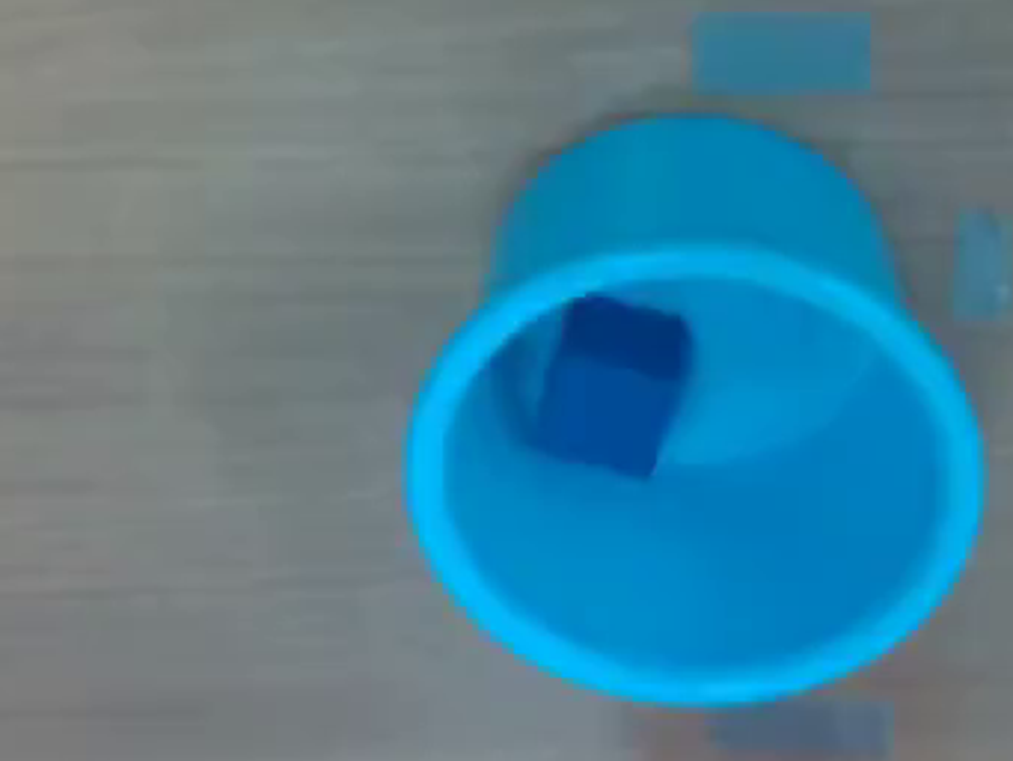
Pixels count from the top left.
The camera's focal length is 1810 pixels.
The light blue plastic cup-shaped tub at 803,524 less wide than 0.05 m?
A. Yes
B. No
B. No
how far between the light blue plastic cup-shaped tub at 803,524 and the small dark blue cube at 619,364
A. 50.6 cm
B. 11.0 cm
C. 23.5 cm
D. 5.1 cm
D. 5.1 cm
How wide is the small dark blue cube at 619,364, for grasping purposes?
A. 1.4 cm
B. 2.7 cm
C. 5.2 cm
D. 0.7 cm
B. 2.7 cm
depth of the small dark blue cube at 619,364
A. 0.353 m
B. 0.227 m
A. 0.353 m
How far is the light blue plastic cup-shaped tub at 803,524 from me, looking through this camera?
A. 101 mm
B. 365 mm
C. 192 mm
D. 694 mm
B. 365 mm
